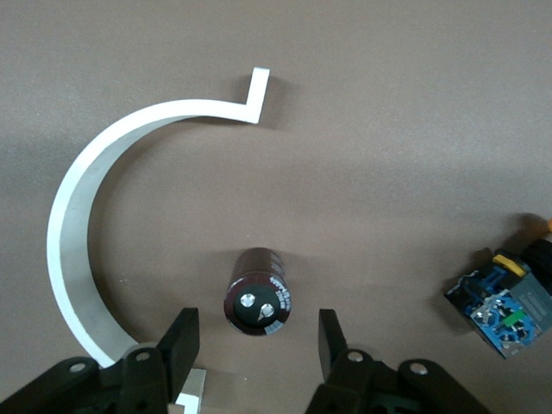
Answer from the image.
(1) Is the distance from the camera to the spot at [135, 380] smaller than the distance from the camera to the capacitor at [259, 303]? Yes or no?
Solution: yes
(2) Could you estimate how far the spot at [33, 21] is from the camera, in millimeters?
Solution: around 167 mm
(3) Range to the spot at [290, 266], in millimeters?
Solution: around 191 mm
(4) what depth is the spot at [266, 65] at
In millimeters, please.
Solution: around 174 mm
